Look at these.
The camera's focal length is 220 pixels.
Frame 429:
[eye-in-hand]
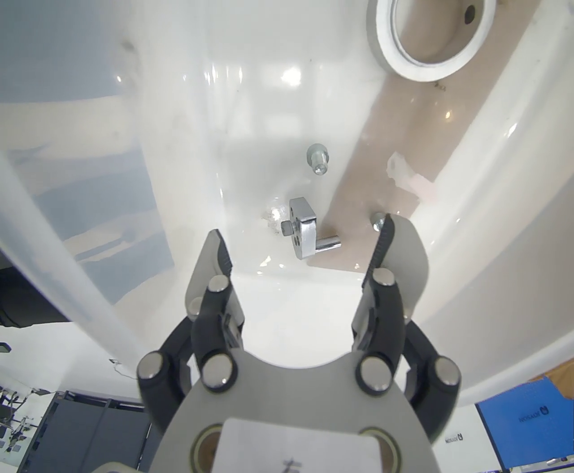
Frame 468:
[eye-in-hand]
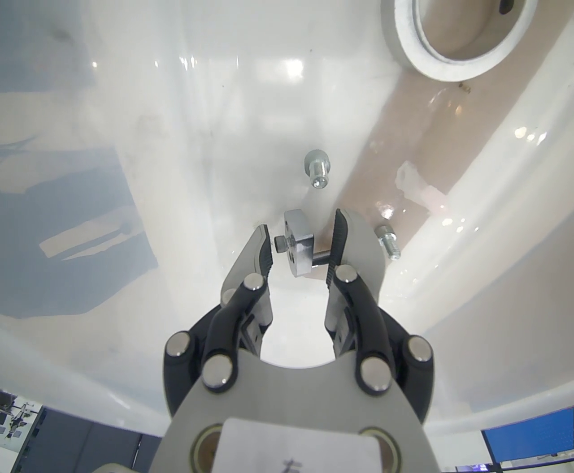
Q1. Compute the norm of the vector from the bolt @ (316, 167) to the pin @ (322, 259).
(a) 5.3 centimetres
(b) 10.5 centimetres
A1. (a) 5.3 centimetres

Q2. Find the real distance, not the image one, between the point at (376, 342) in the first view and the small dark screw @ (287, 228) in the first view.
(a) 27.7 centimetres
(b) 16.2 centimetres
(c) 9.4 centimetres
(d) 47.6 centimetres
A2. (c) 9.4 centimetres

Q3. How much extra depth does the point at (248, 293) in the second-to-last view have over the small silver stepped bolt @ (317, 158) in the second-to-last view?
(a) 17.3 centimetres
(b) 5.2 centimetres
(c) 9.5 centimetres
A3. (c) 9.5 centimetres

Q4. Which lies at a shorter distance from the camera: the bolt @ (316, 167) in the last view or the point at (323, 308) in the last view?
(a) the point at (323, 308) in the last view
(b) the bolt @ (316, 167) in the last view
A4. (b) the bolt @ (316, 167) in the last view

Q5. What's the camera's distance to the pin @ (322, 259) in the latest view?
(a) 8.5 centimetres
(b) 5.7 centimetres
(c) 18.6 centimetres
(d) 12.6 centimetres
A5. (d) 12.6 centimetres

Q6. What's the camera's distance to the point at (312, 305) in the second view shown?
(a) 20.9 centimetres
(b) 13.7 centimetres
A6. (a) 20.9 centimetres

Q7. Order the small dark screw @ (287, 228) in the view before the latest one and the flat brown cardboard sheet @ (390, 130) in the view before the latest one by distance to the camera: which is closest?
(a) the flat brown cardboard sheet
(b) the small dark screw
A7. (a) the flat brown cardboard sheet

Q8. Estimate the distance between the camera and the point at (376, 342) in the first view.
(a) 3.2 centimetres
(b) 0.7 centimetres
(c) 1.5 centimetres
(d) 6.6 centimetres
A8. (d) 6.6 centimetres

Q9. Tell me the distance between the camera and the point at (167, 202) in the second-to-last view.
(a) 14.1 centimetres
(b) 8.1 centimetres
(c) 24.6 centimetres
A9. (a) 14.1 centimetres

